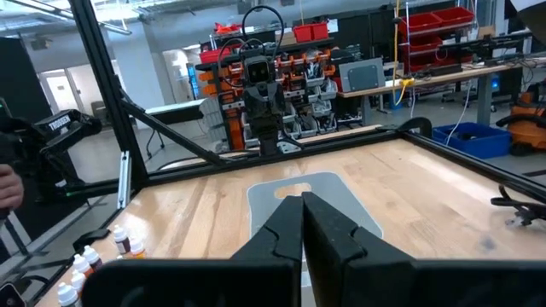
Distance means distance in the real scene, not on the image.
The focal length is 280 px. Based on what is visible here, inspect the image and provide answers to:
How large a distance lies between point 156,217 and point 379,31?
13.296 ft

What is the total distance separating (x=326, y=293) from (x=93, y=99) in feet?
17.246

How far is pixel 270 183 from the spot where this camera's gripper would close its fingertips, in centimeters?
32.1

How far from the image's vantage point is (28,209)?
88.06 inches

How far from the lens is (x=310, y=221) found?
8.4cm

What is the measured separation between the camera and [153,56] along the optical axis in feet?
14.762

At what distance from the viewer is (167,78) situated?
4.603 meters

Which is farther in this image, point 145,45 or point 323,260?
point 145,45

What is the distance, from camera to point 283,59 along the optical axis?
7.027ft

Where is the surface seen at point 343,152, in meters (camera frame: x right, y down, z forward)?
(0.182, -0.009, 0.733)

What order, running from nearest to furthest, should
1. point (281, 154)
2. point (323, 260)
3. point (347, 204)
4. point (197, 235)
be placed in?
point (323, 260), point (347, 204), point (197, 235), point (281, 154)

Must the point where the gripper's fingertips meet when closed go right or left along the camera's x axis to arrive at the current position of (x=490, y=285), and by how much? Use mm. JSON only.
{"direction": "right", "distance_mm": 17}

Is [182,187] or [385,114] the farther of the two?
[385,114]

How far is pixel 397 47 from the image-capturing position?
358.0 centimetres

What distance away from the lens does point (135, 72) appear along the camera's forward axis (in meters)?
4.495

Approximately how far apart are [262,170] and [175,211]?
23.2 cm

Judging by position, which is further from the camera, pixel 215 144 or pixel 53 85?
pixel 53 85

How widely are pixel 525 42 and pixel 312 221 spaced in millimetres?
4518

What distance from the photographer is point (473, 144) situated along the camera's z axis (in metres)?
2.226

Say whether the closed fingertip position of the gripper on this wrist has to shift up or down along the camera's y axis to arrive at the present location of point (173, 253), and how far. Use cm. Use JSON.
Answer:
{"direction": "down", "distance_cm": 13.5}

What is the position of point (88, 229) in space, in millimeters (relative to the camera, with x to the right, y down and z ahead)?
(-1613, 643, 2381)

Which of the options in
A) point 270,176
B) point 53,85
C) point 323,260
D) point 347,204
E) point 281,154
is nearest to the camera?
point 323,260

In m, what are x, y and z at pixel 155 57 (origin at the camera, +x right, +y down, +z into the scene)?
(-1.941, -1.602, 4.505)

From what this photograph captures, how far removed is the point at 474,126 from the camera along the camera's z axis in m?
2.438

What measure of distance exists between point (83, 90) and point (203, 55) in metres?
3.045

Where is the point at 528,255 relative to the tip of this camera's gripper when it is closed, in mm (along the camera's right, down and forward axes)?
(275, 94, 201)

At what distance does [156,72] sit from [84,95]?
1157 millimetres
